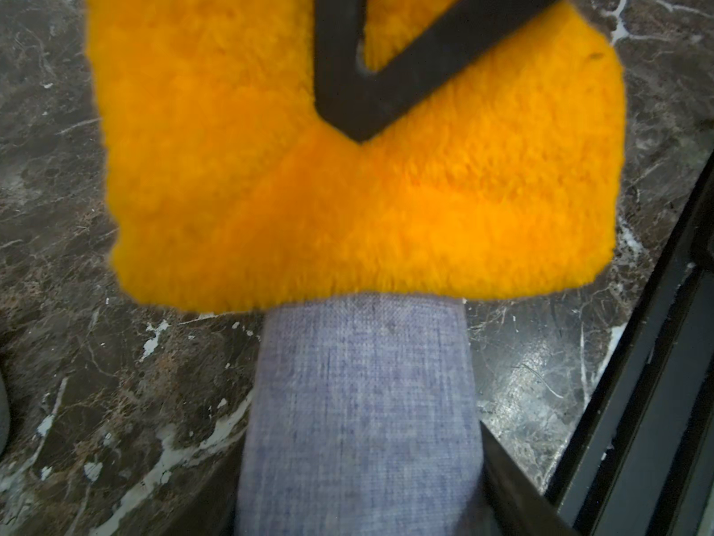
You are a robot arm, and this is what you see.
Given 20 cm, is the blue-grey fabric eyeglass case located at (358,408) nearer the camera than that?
yes
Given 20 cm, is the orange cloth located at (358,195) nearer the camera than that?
yes
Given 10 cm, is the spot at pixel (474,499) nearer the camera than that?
yes
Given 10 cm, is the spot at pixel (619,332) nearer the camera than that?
no
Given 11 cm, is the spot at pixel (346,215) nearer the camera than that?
yes
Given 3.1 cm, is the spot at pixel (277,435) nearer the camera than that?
no
